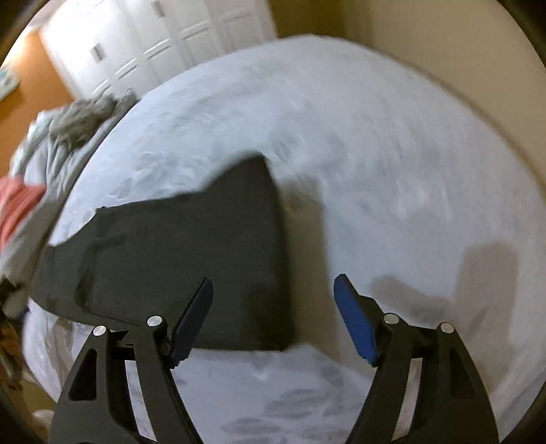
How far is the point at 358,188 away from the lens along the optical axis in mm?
201

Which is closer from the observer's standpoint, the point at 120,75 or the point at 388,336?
the point at 388,336

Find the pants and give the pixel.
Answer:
(191, 259)

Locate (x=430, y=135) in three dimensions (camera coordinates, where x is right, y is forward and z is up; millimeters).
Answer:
(229, 219, 124)

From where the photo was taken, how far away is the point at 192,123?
41.2 centimetres

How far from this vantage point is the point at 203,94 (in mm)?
534

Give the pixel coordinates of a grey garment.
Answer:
(81, 119)

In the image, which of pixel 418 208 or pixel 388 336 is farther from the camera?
pixel 418 208

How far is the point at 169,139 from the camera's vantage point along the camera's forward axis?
401mm

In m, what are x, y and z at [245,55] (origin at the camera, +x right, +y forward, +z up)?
(-0.137, 0.827, 0.861)

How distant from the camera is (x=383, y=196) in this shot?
188mm

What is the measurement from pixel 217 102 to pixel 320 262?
1.522 ft

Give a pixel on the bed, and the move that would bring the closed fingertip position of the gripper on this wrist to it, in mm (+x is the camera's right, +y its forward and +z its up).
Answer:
(375, 170), offset (113, 79, 93)

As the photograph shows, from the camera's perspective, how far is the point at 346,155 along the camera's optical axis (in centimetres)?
23.1

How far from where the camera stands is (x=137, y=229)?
0.760 ft

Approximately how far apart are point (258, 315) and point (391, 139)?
25.9 cm

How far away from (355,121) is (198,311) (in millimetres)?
306

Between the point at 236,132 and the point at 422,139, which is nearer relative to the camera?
the point at 422,139

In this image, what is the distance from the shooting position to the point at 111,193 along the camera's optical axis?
36.1 centimetres

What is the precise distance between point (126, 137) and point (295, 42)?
97.6 cm
